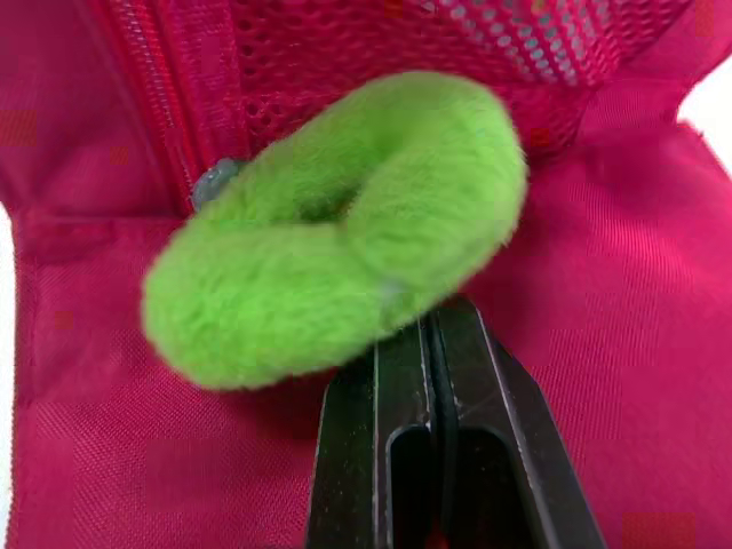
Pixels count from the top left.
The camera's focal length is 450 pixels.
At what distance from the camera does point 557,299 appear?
The estimated depth of point 557,299 from the camera is 10.4cm.
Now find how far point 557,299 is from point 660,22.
The Euclidean distance from point 660,22 to point 557,299 measures 9.8cm.
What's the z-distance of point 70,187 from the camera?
Seen from the camera, point 70,187 lies at a depth of 10.0cm.
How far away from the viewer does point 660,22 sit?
In camera coordinates, point 660,22 has a depth of 13.3cm.
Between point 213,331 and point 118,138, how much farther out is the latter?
Taking point 213,331 as the reference, point 118,138 is farther away by 3.5cm.
